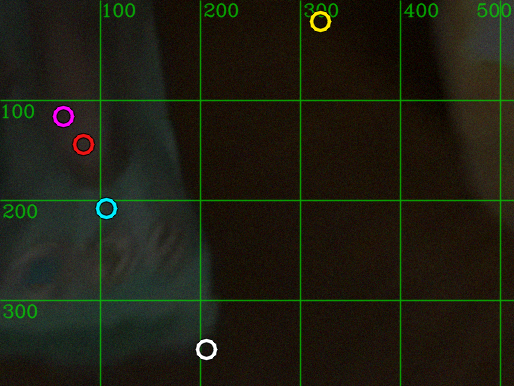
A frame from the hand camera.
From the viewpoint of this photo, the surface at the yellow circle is 238 mm away.
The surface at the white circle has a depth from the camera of 222 mm.
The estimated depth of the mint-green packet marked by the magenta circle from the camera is 158 mm.
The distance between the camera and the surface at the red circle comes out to 159 mm.
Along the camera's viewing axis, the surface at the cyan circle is 162 mm out.
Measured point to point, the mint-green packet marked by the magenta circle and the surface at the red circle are 7 mm apart.
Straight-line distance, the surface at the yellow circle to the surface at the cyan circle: 104 mm.
